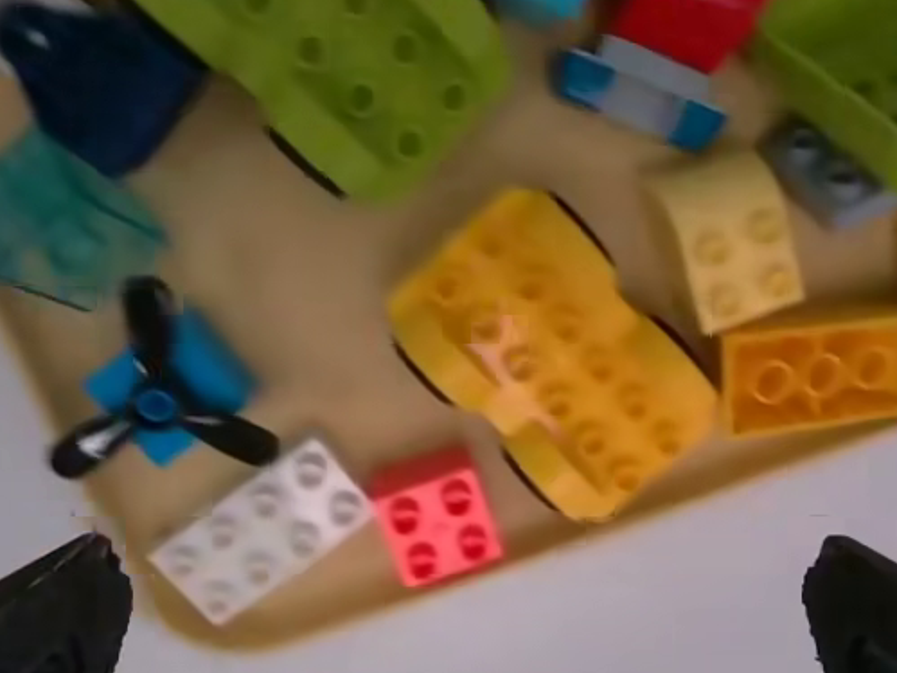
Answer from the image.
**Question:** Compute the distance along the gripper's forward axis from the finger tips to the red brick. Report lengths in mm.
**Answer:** about 92 millimetres

